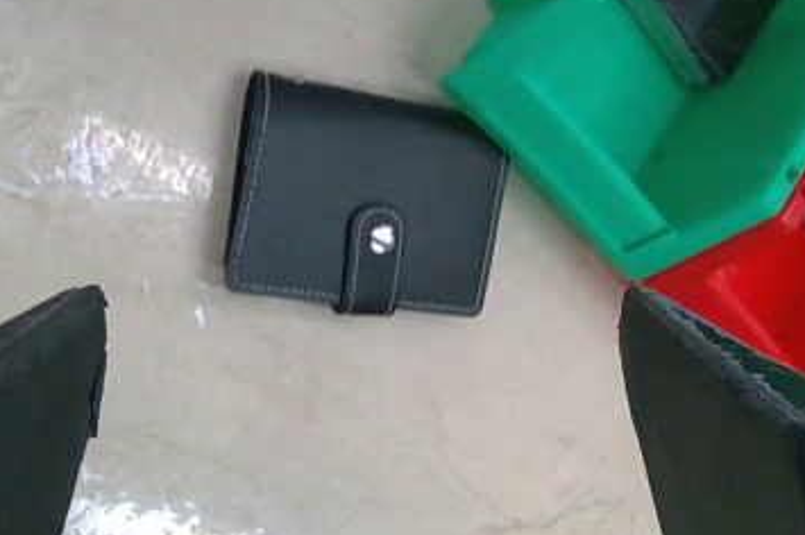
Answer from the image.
Hooking the green bin located at x=663, y=168 and towing it leftward across the picture would take it which way, toward the centre or away from the centre?
toward the centre
Does dragging the green bin located at x=663, y=168 leftward take it away from the middle of the image?
no
